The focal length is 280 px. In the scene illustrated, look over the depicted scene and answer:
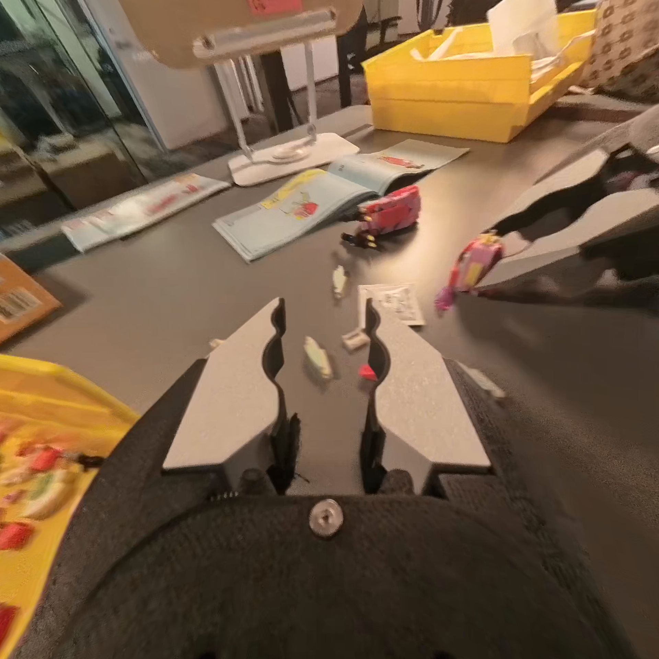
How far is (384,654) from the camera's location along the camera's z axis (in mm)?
37

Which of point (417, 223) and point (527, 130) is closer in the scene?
point (417, 223)

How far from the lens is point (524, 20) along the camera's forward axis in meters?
0.437

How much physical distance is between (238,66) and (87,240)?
4.740m

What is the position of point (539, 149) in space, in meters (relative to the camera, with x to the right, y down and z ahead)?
(0.300, -0.258, 0.396)

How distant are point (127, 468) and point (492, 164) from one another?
497mm

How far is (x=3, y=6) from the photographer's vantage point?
342.9 centimetres

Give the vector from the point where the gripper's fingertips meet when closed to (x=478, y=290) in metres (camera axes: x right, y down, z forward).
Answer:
(0.126, -0.018, 0.082)

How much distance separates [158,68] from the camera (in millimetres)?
2912

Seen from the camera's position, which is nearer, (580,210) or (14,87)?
(580,210)

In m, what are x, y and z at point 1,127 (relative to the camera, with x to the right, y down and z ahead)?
(-5.182, -3.194, 4.365)

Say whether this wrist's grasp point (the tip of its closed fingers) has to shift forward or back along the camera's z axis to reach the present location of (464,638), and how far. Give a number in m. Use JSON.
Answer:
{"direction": "back", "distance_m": 0.114}

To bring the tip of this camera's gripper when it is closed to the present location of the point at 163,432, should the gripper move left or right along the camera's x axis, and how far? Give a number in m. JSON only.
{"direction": "left", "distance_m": 0.042}

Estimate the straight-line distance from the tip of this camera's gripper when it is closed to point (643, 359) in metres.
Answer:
0.207

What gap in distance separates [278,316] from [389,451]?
0.072 m

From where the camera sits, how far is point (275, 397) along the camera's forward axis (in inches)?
3.10

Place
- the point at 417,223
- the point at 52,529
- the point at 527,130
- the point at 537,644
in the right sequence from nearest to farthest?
the point at 537,644
the point at 52,529
the point at 417,223
the point at 527,130

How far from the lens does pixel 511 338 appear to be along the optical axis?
20.1 cm

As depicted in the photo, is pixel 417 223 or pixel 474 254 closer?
pixel 474 254

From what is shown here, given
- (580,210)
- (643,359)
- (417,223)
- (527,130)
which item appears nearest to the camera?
(643,359)

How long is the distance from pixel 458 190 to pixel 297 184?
217 mm

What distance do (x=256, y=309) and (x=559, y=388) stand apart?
0.236 metres

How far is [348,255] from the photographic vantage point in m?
0.295

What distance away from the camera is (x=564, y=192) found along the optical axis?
0.649ft

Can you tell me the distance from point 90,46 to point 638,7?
5.657 meters

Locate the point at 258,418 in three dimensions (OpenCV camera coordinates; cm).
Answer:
(-1.9, 2.3, 7.3)

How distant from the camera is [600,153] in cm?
18.8
